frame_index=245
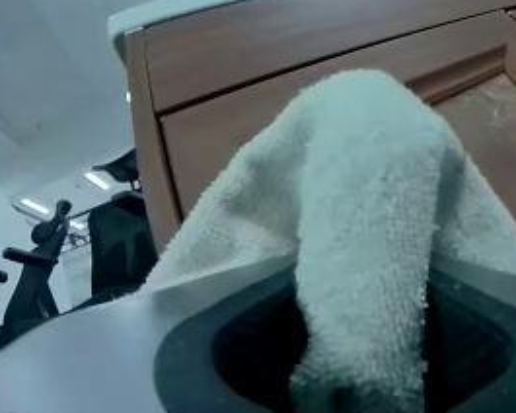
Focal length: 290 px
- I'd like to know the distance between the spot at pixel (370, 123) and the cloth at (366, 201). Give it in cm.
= 2.6
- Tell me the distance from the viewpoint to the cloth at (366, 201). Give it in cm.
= 8.2
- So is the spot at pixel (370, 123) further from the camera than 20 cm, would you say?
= no
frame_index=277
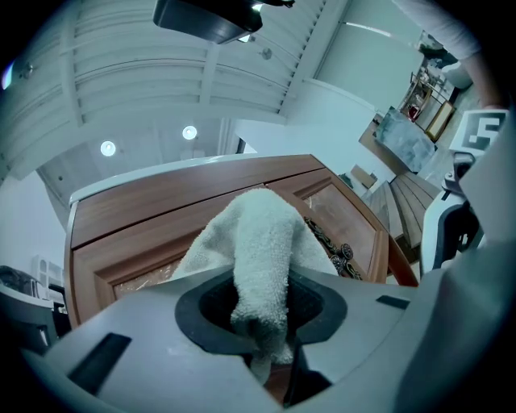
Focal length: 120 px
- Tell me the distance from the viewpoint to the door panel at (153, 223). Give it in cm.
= 10.8
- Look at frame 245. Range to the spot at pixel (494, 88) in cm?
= 14.2
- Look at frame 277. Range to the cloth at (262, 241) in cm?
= 8.7
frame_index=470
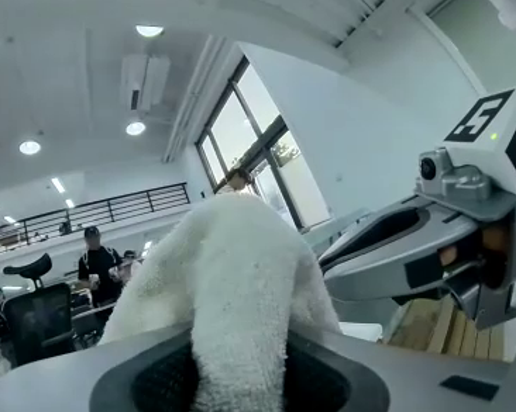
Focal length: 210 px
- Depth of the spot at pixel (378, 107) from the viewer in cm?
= 248.2
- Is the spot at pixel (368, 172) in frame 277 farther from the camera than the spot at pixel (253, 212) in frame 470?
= yes
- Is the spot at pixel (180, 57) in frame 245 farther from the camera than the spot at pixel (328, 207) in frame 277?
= no
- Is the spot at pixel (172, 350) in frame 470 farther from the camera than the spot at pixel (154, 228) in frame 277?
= no
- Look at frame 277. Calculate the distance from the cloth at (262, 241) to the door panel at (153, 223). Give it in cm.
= 12.0
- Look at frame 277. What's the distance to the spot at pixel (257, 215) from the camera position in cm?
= 9.8
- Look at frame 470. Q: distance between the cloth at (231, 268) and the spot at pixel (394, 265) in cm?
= 9.4
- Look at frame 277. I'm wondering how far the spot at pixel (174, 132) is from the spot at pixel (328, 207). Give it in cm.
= 500.9
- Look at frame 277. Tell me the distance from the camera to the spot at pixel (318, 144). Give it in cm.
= 245.7
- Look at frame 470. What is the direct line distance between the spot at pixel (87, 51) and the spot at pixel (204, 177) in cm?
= 499.4
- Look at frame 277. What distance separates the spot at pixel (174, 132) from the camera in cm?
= 334.8
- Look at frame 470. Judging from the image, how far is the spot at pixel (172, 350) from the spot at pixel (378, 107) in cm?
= 319.3
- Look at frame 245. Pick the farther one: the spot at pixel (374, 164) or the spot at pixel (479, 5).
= spot at pixel (479, 5)
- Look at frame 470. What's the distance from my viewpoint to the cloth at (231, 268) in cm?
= 9.3
